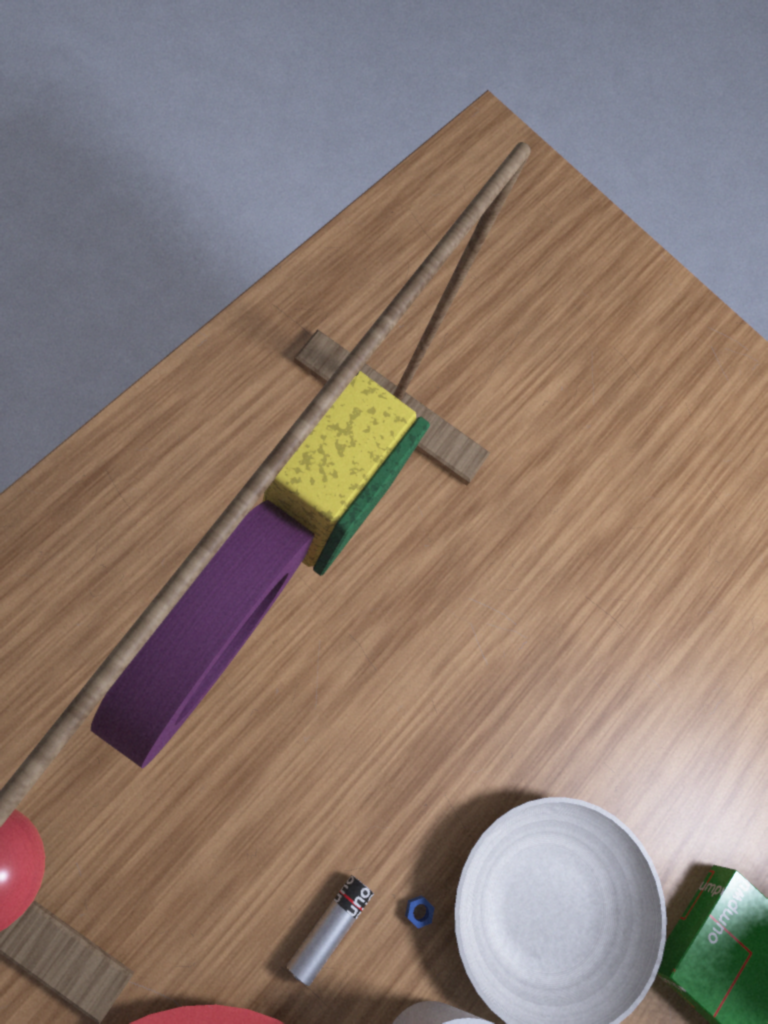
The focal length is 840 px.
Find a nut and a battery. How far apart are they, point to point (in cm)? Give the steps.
Nut: pixel (427, 916), depth ~ 53.8 cm
Battery: pixel (329, 930), depth ~ 51.4 cm
Offset in the image plane ~ 6.1 cm
Depth offset = 53.8 - 51.4 = 2.4 cm
Total distance = sqrt(offset in the image plane**2 + depth offset**2) = sqrt(6.1**2 + 2.4**2) = 6.6 cm
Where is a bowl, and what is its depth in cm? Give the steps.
Location: (560, 915)
Edge pixels: (455, 910), (665, 910)
Span in pixels = 665 - 455 = 210 px
True span ~ 14.0 cm
Depth = focal length * true span / span in pixels = 840 * 14.0 / 210 = 56.0 cm
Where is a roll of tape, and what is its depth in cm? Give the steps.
Location: (201, 634)
Edge pixels: (113, 747), (293, 518)
Span in pixels = sqrt((293 - 113)**2 + (747 - 518)**2) = 291 px
True span ~ 10.9 cm
Depth = focal length * true span / span in pixels = 840 * 10.9 / 291 = 31.5 cm
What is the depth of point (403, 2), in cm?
186.2
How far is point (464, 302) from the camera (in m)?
0.67
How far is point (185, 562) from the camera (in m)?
0.28
